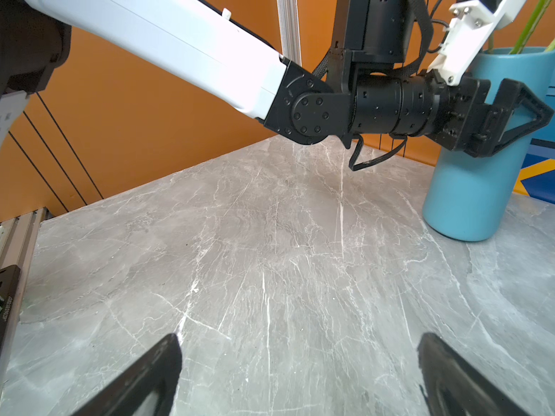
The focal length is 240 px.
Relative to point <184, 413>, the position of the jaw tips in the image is higher.
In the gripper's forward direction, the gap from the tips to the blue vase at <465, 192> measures 9 in.
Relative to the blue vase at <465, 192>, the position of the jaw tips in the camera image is lower.
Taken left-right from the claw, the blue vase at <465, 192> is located 9 in right.
